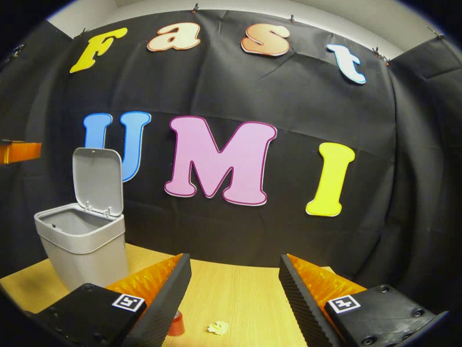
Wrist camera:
Input: Compute the norm of the vector from the surface at <213, 273> to the surface at <128, 141>. Report lengths in cm. Roughly is fine.
Output: 64 centimeters
Input: I'd like the distance from the camera to the surface at <211, 170>. Report lengths in cm. Roughly is fine.
Output: 61 centimeters
Input: Depth estimate for the surface at <80, 143>, please. Report lengths in cm. Roughly is fine.
Output: 59 centimeters
Input: Could you tell me how far apart the surface at <144, 122> and the surface at <80, 143> really are (cm)? Roughly is fine.
Output: 33 centimeters
Input: Tell me the distance from the camera to the surface at <188, 82>. Report lengths in cm. Roughly is fine.
Output: 58 centimeters
Input: Estimate, in the real 3D scene, the distance from the surface at <211, 170> to the surface at <341, 166>. Report lengths in cm. Roughly is fine.
Output: 46 centimeters
Input: Let me know whether the surface at <213, 273> is farther from the camera than 40 centimeters.
Output: Yes
